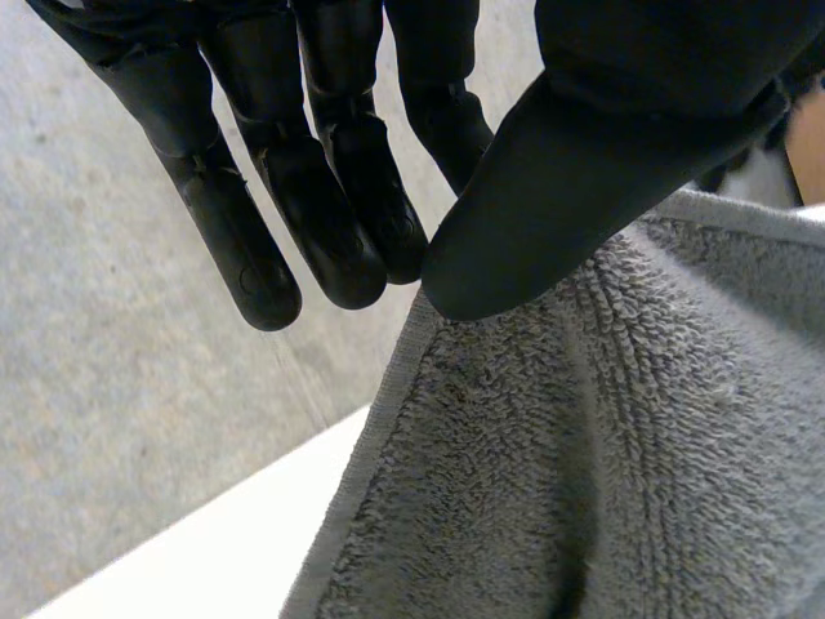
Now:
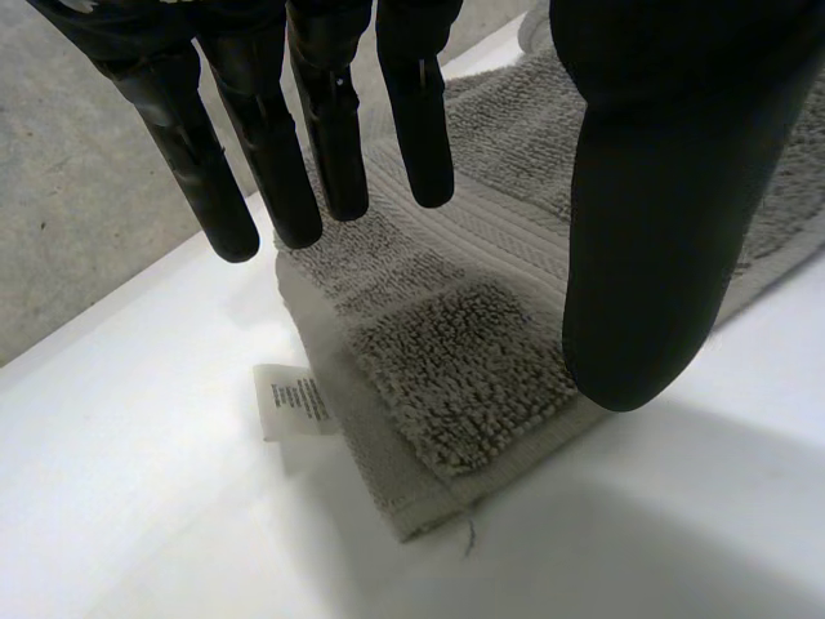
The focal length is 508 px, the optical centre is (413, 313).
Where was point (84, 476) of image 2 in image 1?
out of view
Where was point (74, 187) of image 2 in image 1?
[176, 418]
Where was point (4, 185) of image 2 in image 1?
[122, 416]
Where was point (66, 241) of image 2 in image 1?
[159, 466]
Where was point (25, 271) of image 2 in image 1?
[118, 493]
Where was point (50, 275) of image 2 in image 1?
[138, 497]
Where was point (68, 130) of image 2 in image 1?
[184, 370]
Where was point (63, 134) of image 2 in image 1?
[179, 373]
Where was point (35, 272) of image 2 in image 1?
[126, 494]
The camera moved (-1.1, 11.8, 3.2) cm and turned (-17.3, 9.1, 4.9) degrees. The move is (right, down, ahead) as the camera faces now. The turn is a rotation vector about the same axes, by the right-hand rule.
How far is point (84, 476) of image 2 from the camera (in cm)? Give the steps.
Same point in image 1: out of view, so can't triangulate
Estimated depth ≈ 26.5 cm
